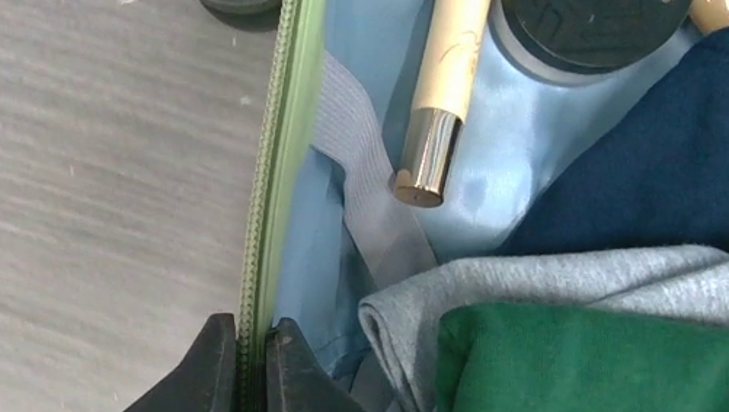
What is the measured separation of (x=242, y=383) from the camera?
11.1 cm

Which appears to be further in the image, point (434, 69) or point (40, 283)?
point (40, 283)

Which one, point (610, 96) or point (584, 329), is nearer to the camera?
point (584, 329)

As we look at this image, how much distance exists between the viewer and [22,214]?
244mm

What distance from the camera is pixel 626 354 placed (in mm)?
193

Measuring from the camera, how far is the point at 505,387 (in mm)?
187

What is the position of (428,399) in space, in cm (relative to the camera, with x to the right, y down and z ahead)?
(2.0, 6.2, 20.2)

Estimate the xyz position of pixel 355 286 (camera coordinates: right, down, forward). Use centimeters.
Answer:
(-0.4, 2.8, 21.8)

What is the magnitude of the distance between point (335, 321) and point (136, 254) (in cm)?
9.3

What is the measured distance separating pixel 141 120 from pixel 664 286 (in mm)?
197

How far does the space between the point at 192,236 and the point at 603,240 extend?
0.15 metres

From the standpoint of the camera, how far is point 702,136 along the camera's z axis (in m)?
0.22

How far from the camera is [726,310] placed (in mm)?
207

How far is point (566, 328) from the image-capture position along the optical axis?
7.60 inches

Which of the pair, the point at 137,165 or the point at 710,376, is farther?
the point at 137,165

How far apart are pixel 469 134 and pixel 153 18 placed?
0.14 meters

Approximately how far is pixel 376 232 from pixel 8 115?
0.16 m

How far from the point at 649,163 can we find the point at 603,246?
3.0 cm

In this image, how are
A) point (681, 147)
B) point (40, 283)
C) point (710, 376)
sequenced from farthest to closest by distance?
1. point (40, 283)
2. point (681, 147)
3. point (710, 376)

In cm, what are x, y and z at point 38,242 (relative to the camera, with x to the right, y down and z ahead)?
(-13.6, 1.5, 24.4)

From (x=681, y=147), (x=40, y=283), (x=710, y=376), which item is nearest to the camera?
(x=710, y=376)

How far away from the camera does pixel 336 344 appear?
212 millimetres

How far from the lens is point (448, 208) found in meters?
0.23
